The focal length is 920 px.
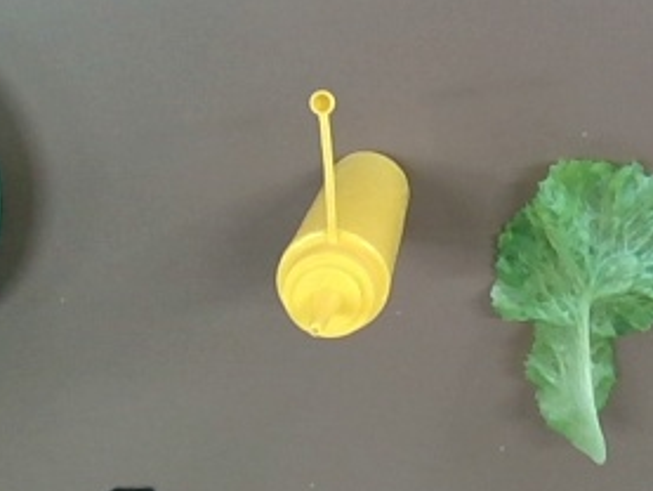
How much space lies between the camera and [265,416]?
579 mm

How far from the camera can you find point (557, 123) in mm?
490

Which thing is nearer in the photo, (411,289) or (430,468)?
(411,289)

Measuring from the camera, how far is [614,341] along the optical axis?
1.733 feet

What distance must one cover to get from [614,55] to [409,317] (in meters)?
0.192

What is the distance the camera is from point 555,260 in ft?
1.656

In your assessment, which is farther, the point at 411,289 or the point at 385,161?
the point at 411,289

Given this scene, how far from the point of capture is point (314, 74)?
0.502m

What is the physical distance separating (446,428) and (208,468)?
150mm

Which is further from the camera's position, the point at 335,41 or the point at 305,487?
the point at 305,487

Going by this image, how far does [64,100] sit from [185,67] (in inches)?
2.75

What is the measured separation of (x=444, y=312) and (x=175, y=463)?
195 millimetres

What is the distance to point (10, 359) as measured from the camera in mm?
589

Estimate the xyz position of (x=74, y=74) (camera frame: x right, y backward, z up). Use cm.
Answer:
(-13.4, -52.3, 9.4)

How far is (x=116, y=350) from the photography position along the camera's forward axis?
1.894ft

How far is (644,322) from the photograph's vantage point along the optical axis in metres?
0.517

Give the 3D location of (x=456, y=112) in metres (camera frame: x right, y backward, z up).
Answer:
(0.072, -0.497, 0.073)

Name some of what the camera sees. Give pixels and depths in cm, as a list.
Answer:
- lettuce leaf (595,263): 49.4 cm
